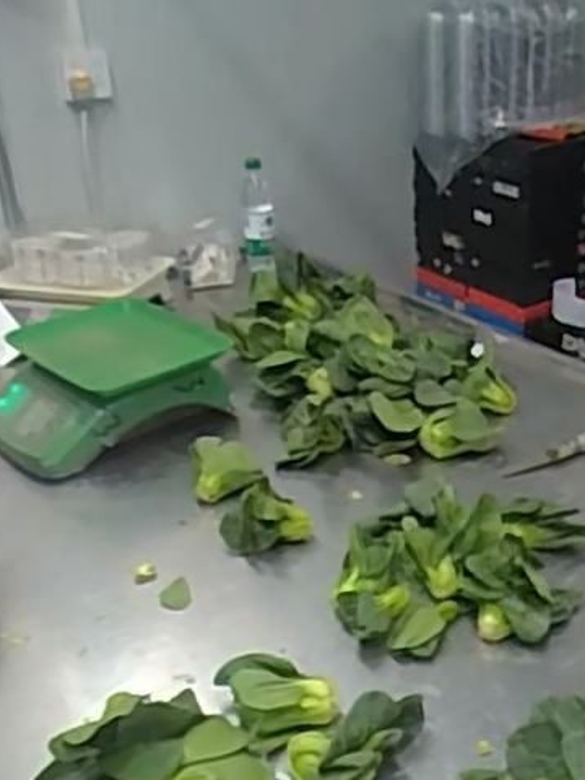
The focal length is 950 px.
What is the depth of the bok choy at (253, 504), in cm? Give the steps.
Edge pixels: (198, 437), (299, 544)
Real span ≈ 17.0 cm
Span in the image = √((299 − 198)² + (544 − 437)²) = 147 px
Distance from the camera = focal length × real span / span in the image = 950 × 17.0 / 147 = 109.9 cm
